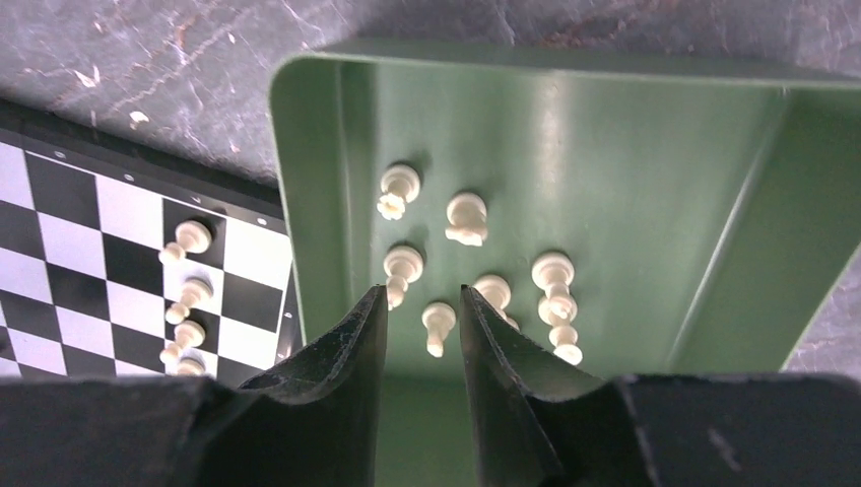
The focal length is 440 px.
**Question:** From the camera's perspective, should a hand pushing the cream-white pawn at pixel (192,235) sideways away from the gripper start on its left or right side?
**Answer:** right

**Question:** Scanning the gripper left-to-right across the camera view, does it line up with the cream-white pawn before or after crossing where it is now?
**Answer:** before

